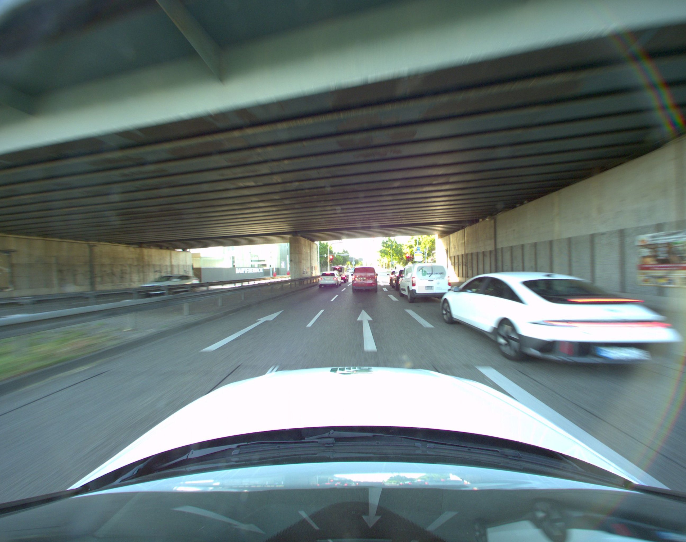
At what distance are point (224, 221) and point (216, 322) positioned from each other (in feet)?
38.8

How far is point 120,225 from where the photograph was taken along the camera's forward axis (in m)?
18.7

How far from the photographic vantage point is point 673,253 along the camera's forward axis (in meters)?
6.83

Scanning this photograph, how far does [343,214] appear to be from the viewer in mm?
16779

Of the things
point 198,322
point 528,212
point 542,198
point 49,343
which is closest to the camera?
point 49,343

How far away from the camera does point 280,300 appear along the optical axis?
13.6m

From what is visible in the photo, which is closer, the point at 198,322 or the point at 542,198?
the point at 198,322

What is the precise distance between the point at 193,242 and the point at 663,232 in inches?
1393

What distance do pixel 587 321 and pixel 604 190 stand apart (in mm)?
8277

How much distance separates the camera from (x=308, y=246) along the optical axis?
2836 cm

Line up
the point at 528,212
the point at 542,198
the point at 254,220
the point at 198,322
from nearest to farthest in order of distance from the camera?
the point at 198,322 < the point at 542,198 < the point at 528,212 < the point at 254,220

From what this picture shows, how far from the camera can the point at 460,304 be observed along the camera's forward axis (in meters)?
6.37

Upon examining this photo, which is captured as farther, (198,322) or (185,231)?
(185,231)

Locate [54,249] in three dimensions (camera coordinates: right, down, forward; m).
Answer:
(-24.68, -1.62, 21.61)

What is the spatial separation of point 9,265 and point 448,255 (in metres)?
36.0

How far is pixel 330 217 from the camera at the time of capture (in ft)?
59.0

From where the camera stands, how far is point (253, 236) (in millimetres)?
27127

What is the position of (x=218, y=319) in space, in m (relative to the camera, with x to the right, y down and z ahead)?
(-4.24, 1.61, 8.39)

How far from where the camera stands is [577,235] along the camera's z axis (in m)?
10.0

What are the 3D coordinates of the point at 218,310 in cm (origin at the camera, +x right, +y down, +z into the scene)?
(-470, 148, 935)

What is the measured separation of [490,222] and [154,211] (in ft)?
67.1

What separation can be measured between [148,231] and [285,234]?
441 inches

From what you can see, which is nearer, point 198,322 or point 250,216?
point 198,322
